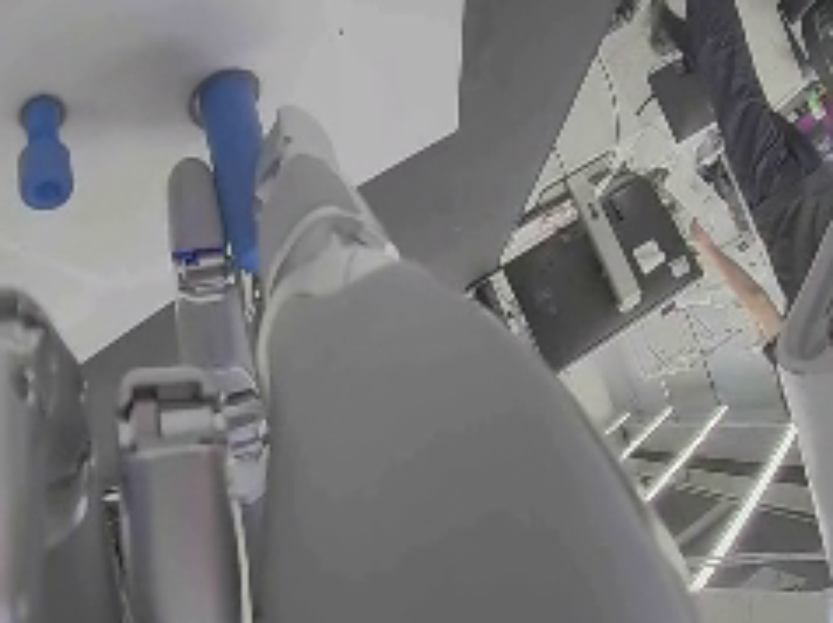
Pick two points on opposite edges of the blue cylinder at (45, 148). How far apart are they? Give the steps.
Physical size ≈ 2.3 cm
Edges: (45, 96), (45, 208)
Apparent size = 208 - 96 = 112 px
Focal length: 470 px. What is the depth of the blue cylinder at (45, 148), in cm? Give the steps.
Distance = focal length * physical size / apparent size = 470 * 2.3 / 112 = 9.7 cm
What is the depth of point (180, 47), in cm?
10.8
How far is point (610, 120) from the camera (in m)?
1.240
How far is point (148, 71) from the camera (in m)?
0.108
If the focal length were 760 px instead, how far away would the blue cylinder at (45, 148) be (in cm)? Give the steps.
Distance = focal length * physical size / apparent size = 760 * 2.3 / 112 = 15.6 cm
